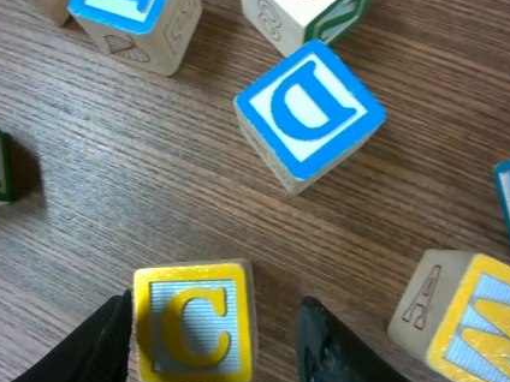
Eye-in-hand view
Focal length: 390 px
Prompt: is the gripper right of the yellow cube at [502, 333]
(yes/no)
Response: No.

